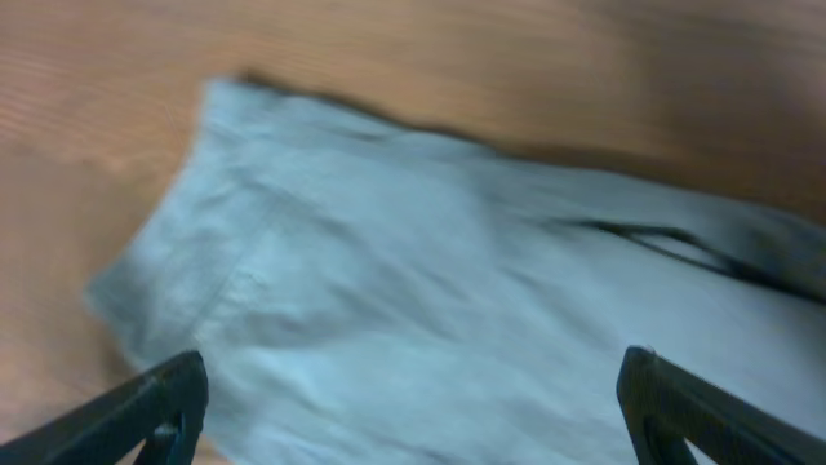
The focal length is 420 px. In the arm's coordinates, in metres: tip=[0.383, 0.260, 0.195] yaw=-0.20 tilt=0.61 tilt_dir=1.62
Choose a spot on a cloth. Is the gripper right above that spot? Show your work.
Cloth: pixel (394, 277)
Where the gripper would land: (459, 327)
Offset right in the picture ≈ -0.046 m
Offset up in the picture ≈ 0.036 m
Picture right, in the arm's axes = (cos(yaw), sin(yaw)) = (cos(-0.20), sin(-0.20)) = (0.980, -0.199)
Picture up, in the arm's axes = (-sin(yaw), cos(yaw)) = (0.199, 0.980)
Move = offset right * picture right + offset up * picture up = -0.046 * (0.980, -0.199) + 0.036 * (0.199, 0.980) = (-0.038, 0.044) m
Target = tip + move = (0.383, 0.260) + (-0.038, 0.044) = (0.345, 0.304) m
Distance to move = sqrt((-0.038)^2 + 0.044^2) = 0.058 m
Lined up (within 0.02 m)? 0.058 >= 0.02, so no
